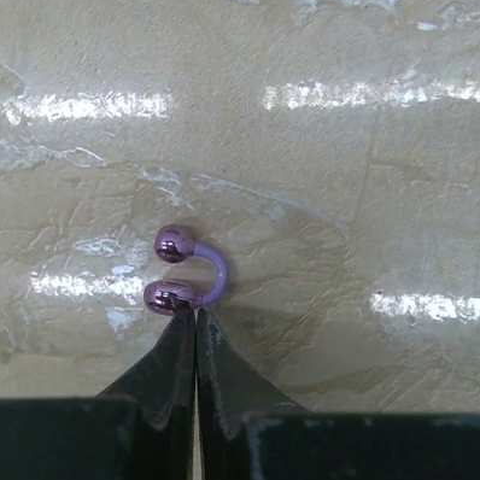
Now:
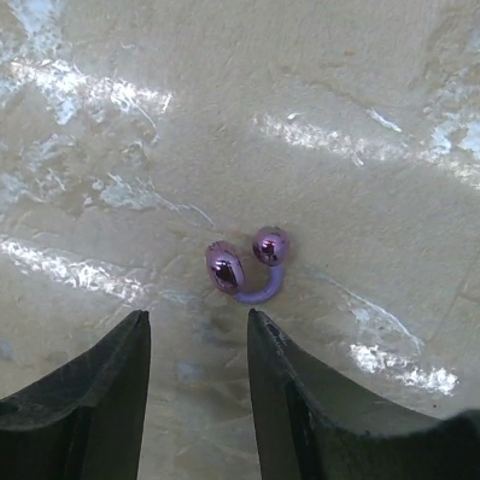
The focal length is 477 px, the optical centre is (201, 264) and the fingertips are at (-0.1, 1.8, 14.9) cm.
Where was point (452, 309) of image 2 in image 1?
[368, 180]
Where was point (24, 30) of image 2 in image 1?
out of view
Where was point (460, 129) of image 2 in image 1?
out of view
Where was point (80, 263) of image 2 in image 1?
out of view
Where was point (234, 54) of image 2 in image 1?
out of view
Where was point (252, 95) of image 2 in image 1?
[102, 15]
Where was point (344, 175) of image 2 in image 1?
[214, 68]
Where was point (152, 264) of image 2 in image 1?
[58, 219]
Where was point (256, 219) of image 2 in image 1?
[141, 143]
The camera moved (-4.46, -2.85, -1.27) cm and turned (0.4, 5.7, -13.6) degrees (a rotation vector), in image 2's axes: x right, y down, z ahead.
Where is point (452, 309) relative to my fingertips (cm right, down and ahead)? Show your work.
In image 1: (368, 180)
Lens distortion: small
Without the rotation = (368, 180) rotated by (-0.4, -5.7, 13.6) degrees = (331, 221)
Shift in x = 331 - 452 = -121 px
Pixels from centre = 331 - 201 = 130 px
Depth = (focal length × move right - pixels from centre × move ahead) / shift = (477 × (-4.46) - 130 × (-1.27)) / (-121) = (-2127.42 - (-165.1)) / (-121) = -1962.32 / (-121) = 16.2 cm
Right of the camera = (x - centre x) × depth / focal length = (452 - 201) × 16.2 / 477 = 8.5 cm
Down from the camera = (y - centre y) × depth / focal length = (309 - 264) × 16.2 / 477 = 1.5 cm
Offset = (right, down, depth) - fingertips = (8.5, 1.5, 16.2) - (-0.1, 1.8, 14.9) = (8.6, -0.3, 1.3) cm
Is that point where the fingertips would close? no
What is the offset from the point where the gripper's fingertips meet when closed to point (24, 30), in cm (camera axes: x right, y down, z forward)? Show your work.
In image 1: out of view, so can't triangulate
Estimated depth ≈ 17.5 cm
Right of the camera ≈ -6.6 cm
Down from the camera ≈ -8.7 cm
Offset = (right, down, depth) - fingertips = (-6.6, -8.7, 17.5) - (-0.1, 1.8, 14.9) = (-6.5, -10.5, 2.6) cm
Is that point where the fingertips would close? no
